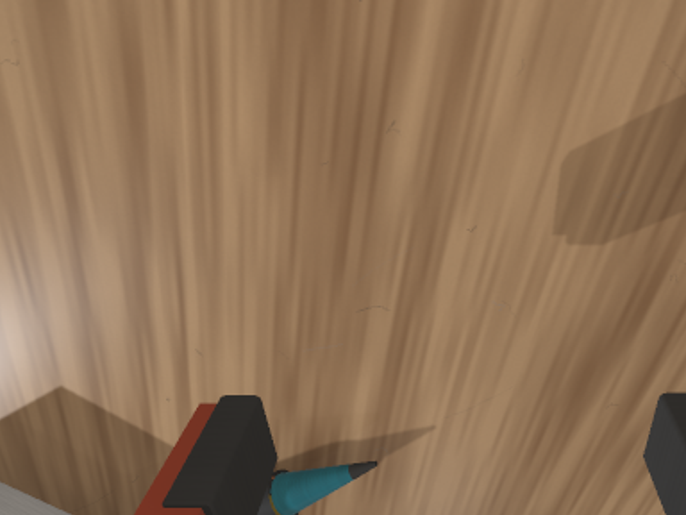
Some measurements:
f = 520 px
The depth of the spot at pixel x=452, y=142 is 5.0in.
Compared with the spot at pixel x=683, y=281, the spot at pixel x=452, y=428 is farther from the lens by 1.6in.
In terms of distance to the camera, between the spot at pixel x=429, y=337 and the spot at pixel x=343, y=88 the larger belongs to the spot at pixel x=429, y=337.
